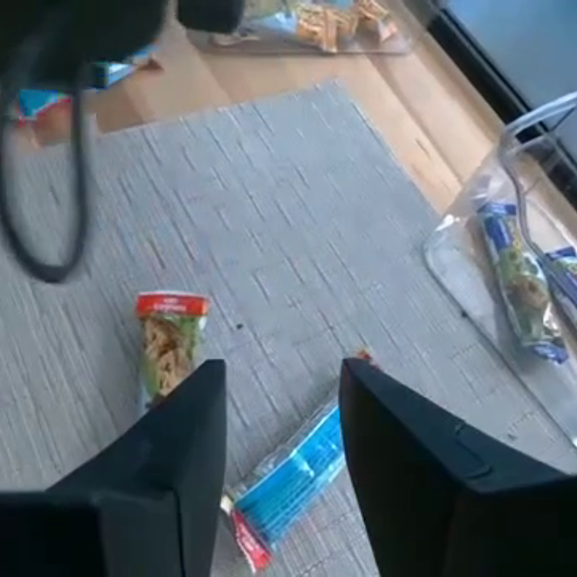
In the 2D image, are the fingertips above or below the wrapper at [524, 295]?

below

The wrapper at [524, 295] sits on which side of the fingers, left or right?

right

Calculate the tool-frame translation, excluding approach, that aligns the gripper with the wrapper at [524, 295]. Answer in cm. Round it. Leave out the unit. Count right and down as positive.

19, 8

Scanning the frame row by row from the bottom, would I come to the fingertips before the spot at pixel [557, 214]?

yes

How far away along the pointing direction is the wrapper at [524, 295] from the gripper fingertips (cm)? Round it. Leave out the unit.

24

